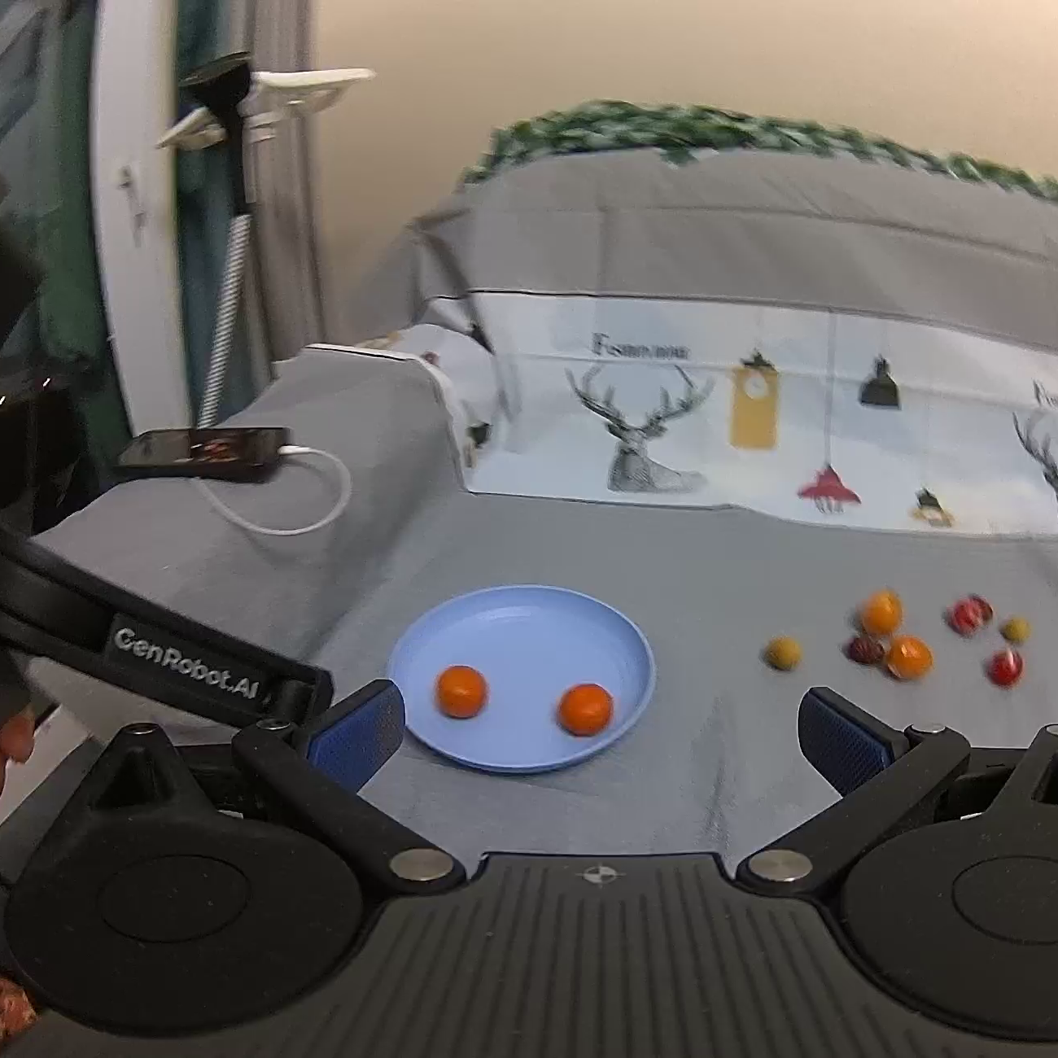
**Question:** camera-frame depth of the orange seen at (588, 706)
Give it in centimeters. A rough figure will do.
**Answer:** Its depth is about 41 centimeters.

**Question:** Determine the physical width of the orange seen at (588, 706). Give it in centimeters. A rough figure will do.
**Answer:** I'd estimate 4 centimeters.

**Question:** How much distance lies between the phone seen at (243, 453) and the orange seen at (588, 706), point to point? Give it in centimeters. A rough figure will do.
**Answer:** 34 centimeters

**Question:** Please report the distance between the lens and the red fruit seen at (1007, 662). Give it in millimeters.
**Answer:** The red fruit seen at (1007, 662) sits about 435 millimeters away.

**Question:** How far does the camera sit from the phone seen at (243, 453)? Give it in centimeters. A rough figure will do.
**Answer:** It's about 43 centimeters away.

